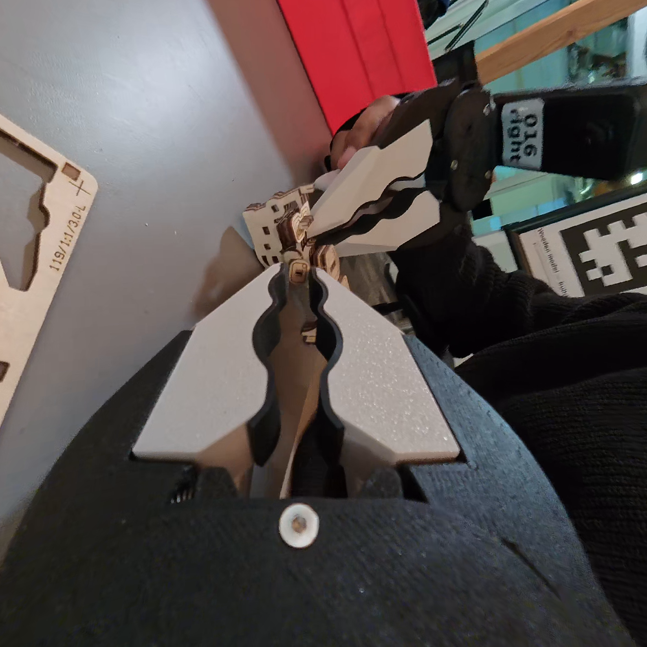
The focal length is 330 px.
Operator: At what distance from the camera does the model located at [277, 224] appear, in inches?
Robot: I'd say 6.0 inches.
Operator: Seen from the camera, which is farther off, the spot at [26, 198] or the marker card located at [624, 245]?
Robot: The farther one is the marker card located at [624, 245].
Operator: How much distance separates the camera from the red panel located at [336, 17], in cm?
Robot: Approximately 26.2 centimeters.
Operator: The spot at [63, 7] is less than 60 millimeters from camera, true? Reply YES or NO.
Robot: NO.
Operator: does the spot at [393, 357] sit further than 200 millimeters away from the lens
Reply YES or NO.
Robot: NO.
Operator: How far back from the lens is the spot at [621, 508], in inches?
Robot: Estimated at 8.2 inches.
